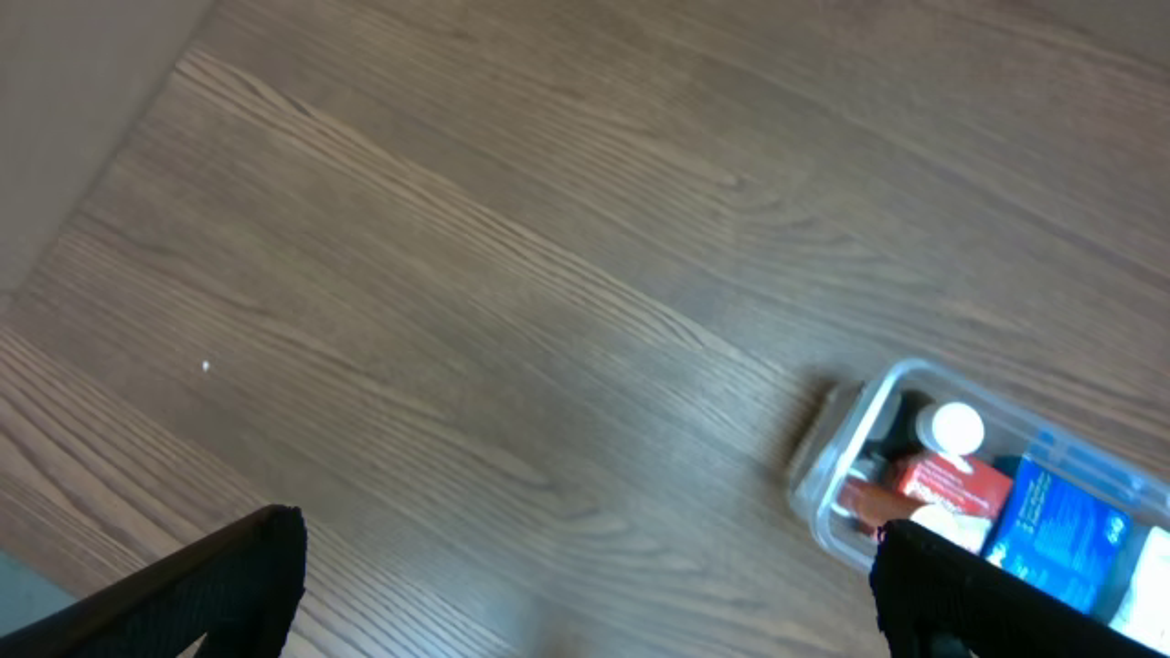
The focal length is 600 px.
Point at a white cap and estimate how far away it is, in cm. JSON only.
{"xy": [947, 423], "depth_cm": 34.1}
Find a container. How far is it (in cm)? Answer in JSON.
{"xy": [860, 404], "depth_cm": 36.8}
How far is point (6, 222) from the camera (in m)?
0.480
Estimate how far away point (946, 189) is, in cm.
47.6
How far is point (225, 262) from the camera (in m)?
0.483
